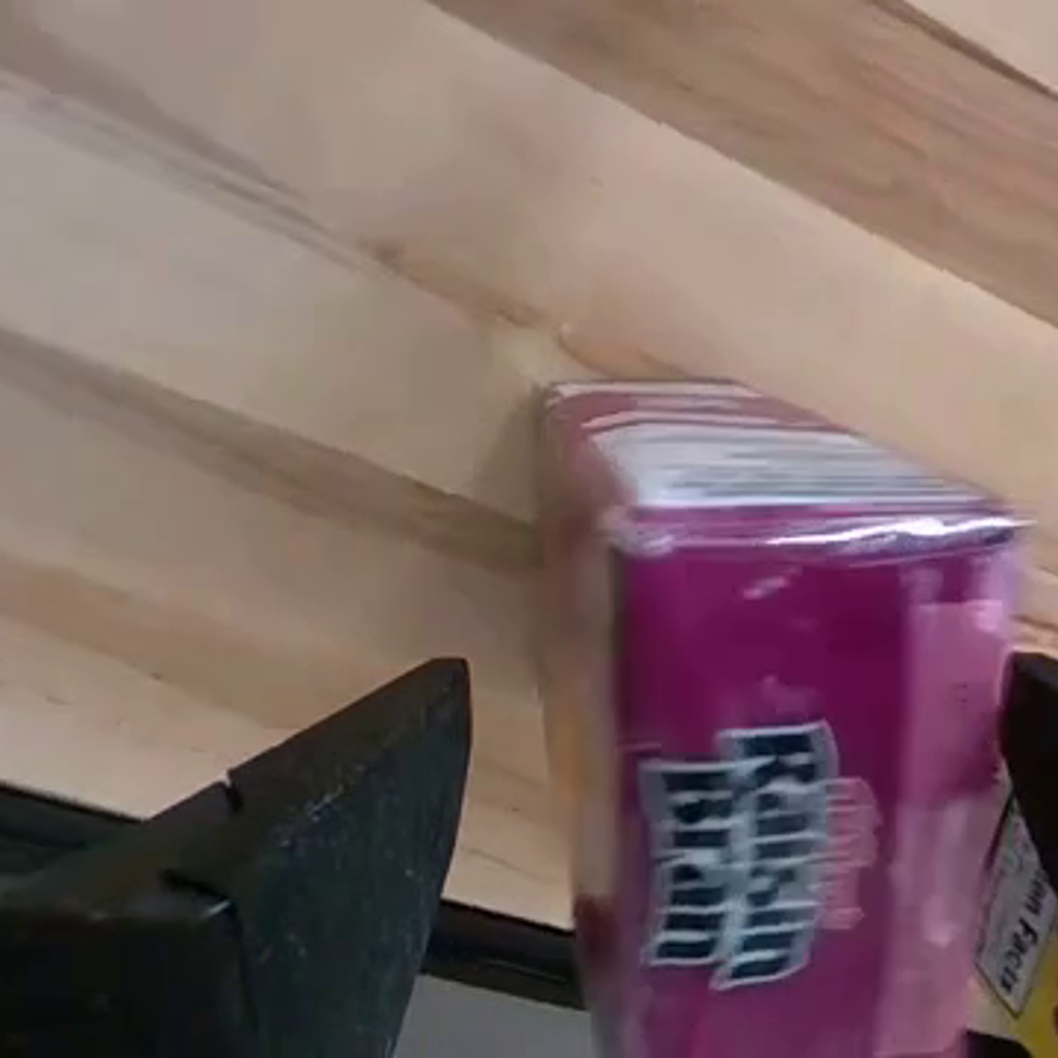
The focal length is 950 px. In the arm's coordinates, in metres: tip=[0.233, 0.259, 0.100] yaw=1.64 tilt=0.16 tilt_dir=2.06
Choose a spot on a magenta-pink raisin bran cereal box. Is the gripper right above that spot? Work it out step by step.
Magenta-pink raisin bran cereal box: at (777, 586)
Spot straight below the gripper: (747, 691)
Gap right in the image ≈ -0.001 m
Gap up in the image ≈ 0.017 m
Image right, in the arm's axes = (cos(yaw), sin(yaw)) = (cos(1.64), sin(1.64)) = (-0.069, 0.998)
Image up, in the arm's axes = (-sin(yaw), cos(yaw)) = (-0.998, -0.069)
Move = gap right × image right + gap up × image up = -0.001 × (-0.069, 0.998) + 0.017 × (-0.998, -0.069) = (-0.017, -0.002) m
Target = tip + move = (0.233, 0.259) + (-0.017, -0.002) = (0.216, 0.257) m
Distance to move = √((-0.017)² + (-0.002)²) = 0.017 m
Lined up (within 0.02 m)? 0.017 < 0.02, so yes
